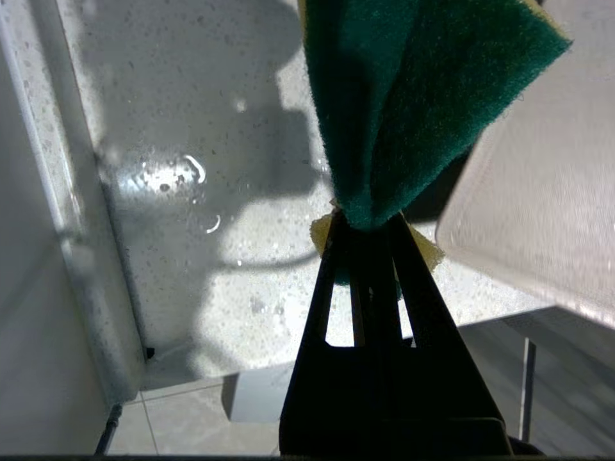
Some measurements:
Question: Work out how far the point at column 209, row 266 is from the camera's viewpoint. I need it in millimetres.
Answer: 311 mm

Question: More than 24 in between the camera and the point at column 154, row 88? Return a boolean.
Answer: False

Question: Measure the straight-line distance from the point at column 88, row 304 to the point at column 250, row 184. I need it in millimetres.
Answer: 128 mm

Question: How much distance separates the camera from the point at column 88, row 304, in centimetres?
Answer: 25.7 cm

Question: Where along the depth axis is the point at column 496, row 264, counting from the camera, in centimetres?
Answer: 34.4 cm

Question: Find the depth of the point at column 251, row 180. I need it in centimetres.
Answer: 30.2 cm

